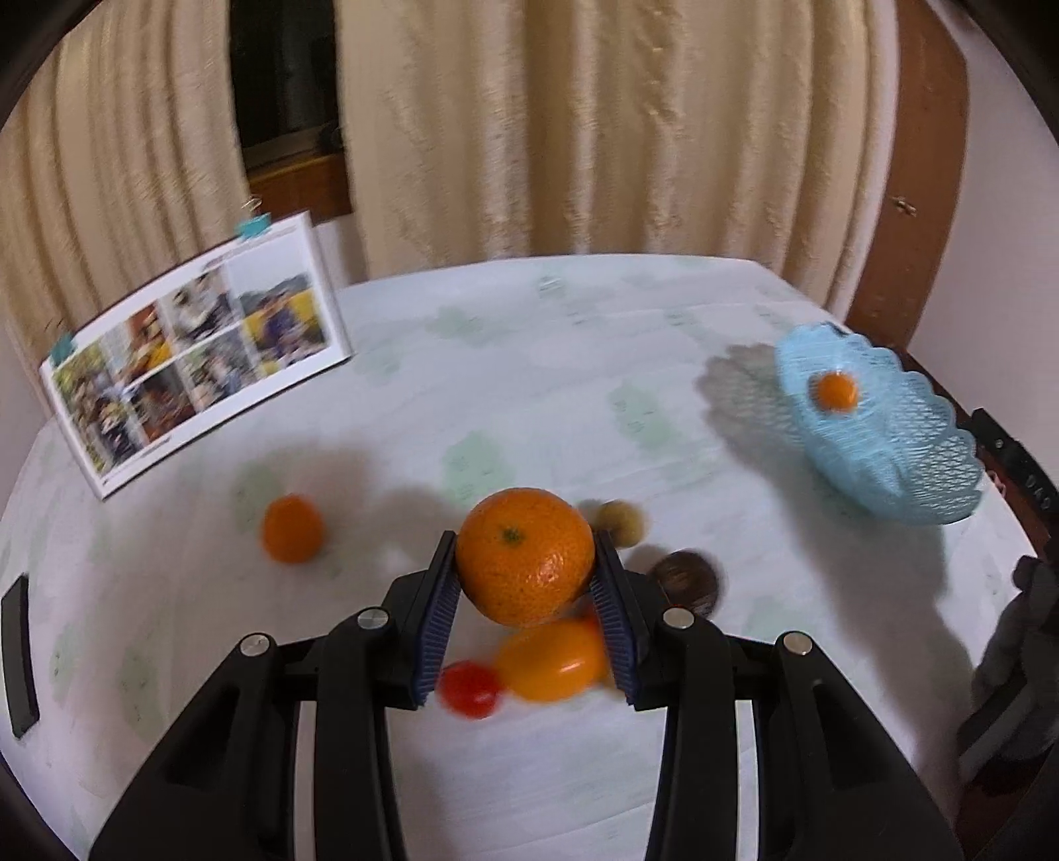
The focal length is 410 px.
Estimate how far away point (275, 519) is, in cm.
18.4
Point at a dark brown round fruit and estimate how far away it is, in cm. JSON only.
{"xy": [685, 581], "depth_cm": 17.0}
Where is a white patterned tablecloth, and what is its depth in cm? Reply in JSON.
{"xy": [502, 371], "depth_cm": 32.0}
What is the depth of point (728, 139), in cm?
57.0
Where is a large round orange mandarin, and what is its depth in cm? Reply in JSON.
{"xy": [525, 556], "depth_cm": 9.7}
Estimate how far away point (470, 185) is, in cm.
51.0
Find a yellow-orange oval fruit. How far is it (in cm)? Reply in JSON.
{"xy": [554, 659], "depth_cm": 14.0}
